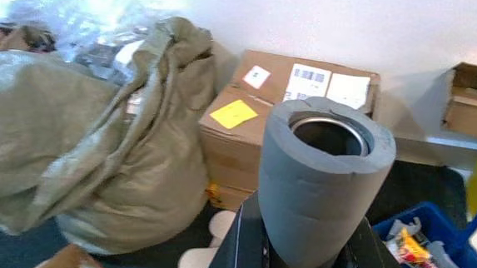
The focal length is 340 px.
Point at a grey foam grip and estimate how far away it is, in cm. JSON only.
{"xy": [317, 194], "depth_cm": 6.1}
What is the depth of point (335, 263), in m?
0.080
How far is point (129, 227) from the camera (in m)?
0.788
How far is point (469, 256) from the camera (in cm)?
78.2
